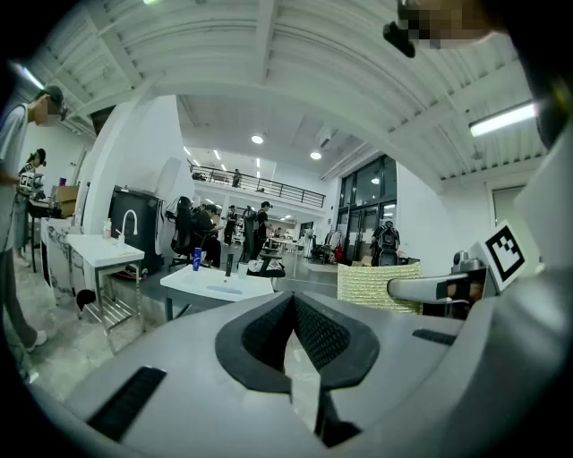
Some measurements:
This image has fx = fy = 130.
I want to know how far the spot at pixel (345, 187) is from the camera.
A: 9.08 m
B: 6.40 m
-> B
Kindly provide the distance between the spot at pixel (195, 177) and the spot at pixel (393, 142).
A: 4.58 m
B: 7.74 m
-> B
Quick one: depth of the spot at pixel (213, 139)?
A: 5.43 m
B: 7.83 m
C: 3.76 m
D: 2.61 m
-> A
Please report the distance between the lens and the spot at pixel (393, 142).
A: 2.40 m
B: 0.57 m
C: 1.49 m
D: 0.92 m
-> C
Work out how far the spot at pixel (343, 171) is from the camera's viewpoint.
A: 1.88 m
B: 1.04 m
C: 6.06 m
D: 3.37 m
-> C
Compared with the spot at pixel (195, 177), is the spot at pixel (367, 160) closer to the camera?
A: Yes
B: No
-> A
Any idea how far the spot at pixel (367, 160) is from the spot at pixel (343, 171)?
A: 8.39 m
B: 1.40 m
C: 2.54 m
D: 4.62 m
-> B
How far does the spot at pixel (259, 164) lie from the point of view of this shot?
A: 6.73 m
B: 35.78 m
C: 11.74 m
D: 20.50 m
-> A
